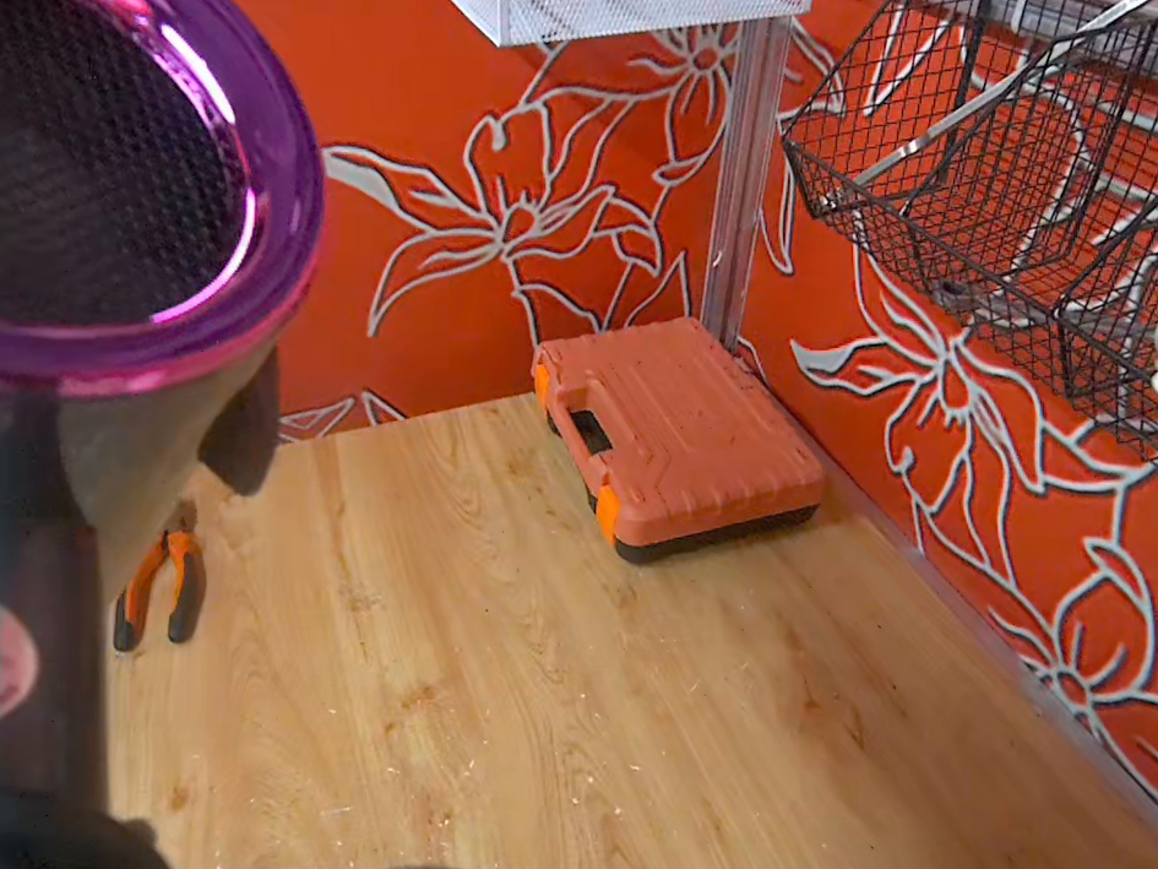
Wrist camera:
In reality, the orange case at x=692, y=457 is 19.7 centimeters wide.
